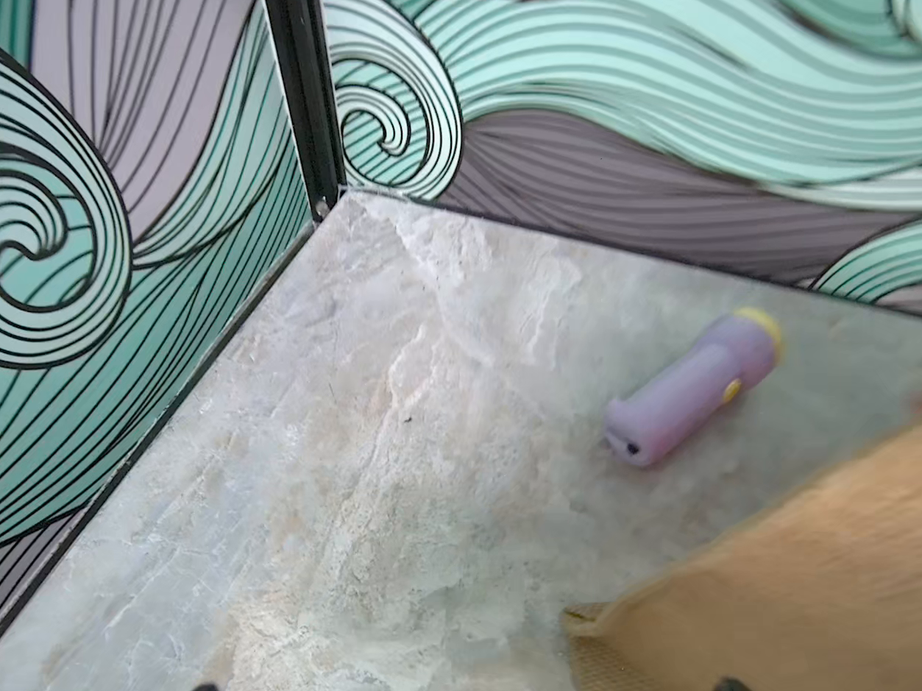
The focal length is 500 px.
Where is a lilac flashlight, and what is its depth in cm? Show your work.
Position in the image: (732, 357)
Edges: (613, 448), (775, 322)
Apparent size = √((775 − 613)² + (448 − 322)²) = 205 px
Physical size ≈ 12.7 cm
Distance from the camera = focal length × physical size / apparent size = 500 × 12.7 / 205 = 31.0 cm
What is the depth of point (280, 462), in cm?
29.0
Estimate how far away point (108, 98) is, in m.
0.275
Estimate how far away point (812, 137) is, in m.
0.366
